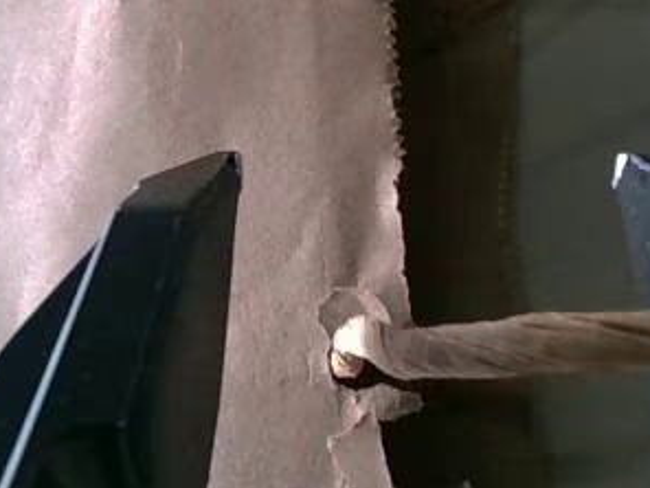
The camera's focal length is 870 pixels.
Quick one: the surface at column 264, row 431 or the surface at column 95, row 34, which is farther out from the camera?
the surface at column 95, row 34
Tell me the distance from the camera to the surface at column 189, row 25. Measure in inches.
about 6.5 inches
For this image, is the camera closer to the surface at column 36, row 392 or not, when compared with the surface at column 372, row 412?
yes
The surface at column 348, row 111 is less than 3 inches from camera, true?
no
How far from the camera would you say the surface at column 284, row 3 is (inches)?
about 5.9 inches
